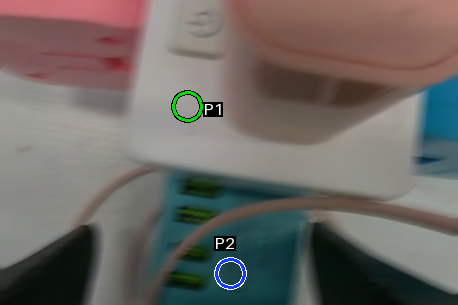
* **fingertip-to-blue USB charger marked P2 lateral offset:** right: 0.4 inches
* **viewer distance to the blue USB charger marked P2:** 5.5 inches
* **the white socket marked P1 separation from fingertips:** 2.9 inches
